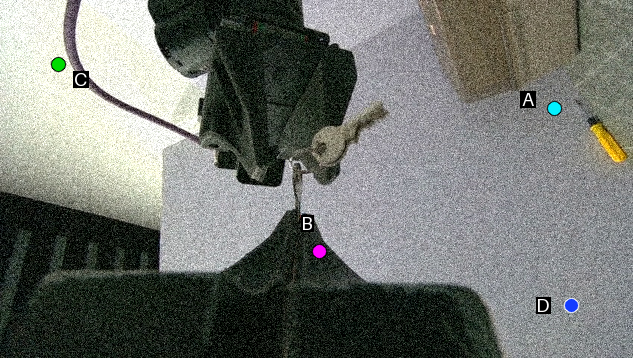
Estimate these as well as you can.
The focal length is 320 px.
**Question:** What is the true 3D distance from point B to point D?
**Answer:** 699 millimetres

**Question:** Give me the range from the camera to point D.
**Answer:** 577 millimetres

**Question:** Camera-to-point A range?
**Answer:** 669 millimetres

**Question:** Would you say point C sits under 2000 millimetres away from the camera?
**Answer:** yes

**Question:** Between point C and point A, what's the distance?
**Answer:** 1227 millimetres

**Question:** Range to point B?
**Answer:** 95 millimetres

